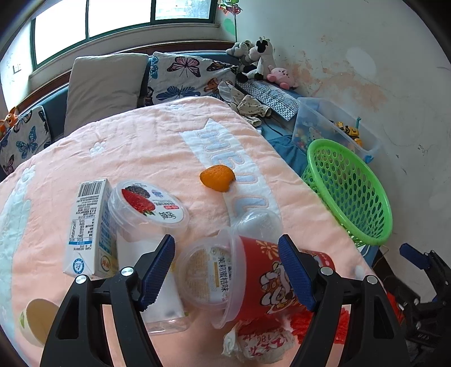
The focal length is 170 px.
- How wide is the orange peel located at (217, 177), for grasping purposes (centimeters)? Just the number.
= 4.1
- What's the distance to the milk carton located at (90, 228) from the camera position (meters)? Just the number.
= 0.120
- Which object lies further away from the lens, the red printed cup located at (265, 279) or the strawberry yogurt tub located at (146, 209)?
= strawberry yogurt tub
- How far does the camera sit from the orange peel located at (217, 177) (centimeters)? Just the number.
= 22.7
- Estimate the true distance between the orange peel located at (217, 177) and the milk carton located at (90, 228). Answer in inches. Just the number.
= 6.4
